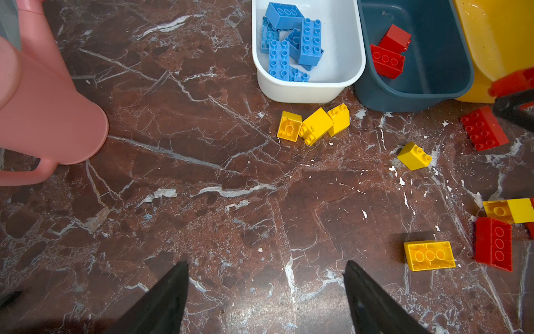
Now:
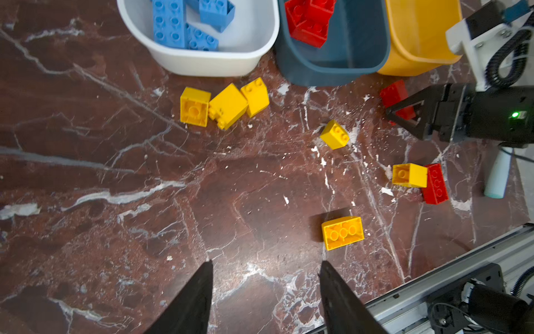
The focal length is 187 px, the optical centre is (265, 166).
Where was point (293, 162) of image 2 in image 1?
[371, 179]
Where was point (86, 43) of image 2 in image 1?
[217, 81]
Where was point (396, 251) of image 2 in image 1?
[499, 294]
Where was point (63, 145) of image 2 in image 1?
[196, 150]
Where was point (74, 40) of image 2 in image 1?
[210, 79]
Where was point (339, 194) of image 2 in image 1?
[421, 216]
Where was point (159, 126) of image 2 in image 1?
[260, 140]
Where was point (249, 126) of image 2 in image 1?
[330, 144]
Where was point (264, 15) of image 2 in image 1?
[349, 55]
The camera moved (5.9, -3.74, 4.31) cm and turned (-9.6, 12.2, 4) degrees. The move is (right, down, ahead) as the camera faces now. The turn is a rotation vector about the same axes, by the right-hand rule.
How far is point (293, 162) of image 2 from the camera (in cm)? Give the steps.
In image 1: (371, 179)
Lens distortion: small
Corrected for the turn = (371, 179) rotated by (9.6, -12.2, -4) degrees = (323, 142)
Disparity in x = 323 - 293 = 30 px
Pixels from centre = 323 - 265 = 58 px
Depth = (focal length · move right - pixels from centre · move ahead) / disparity = (187 · 5.9 - 58 · 4.31) / 30 = (1103.3 - 249.98) / 30 = 853.32 / 30 = 28.4 cm
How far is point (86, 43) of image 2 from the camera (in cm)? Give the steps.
In image 1: (217, 81)
Lens distortion: small, but non-square pixels can throw off triangulation
Depth by eye ≈ 22.1 cm
